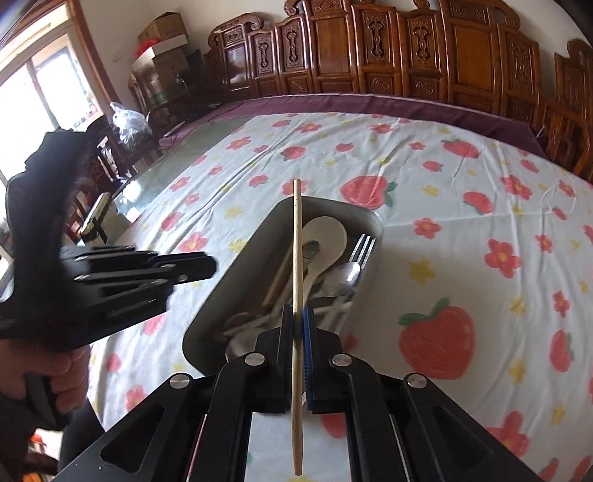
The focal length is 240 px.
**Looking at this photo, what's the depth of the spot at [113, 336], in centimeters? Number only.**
26.2

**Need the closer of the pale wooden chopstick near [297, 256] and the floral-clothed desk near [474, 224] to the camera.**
pale wooden chopstick

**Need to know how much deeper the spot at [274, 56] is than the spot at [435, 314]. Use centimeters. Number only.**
92.6

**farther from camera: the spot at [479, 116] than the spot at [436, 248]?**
yes

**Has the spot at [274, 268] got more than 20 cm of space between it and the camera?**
yes

